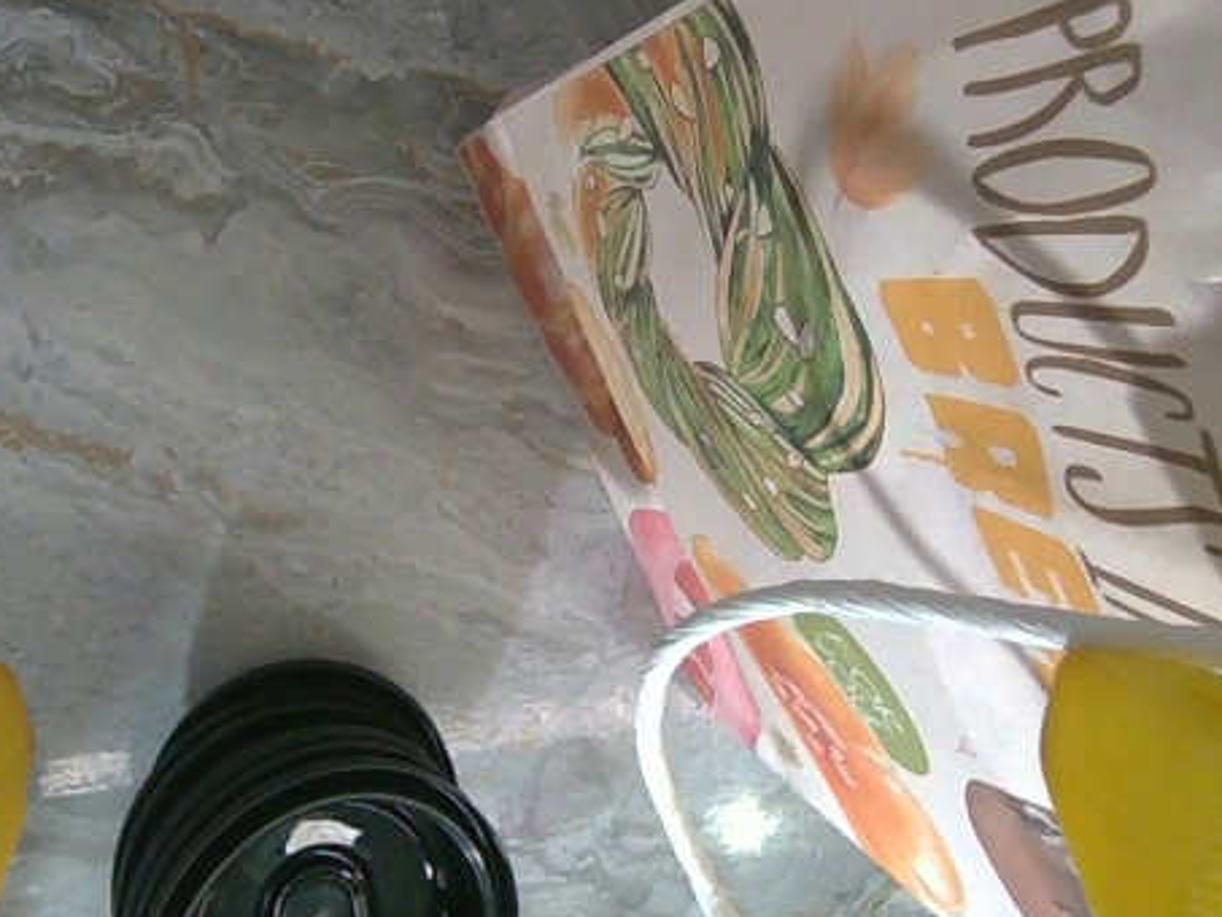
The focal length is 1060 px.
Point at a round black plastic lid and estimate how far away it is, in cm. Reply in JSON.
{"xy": [300, 829], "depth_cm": 25.2}
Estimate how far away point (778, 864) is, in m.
0.372
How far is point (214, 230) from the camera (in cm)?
31.6
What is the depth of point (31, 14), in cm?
30.1
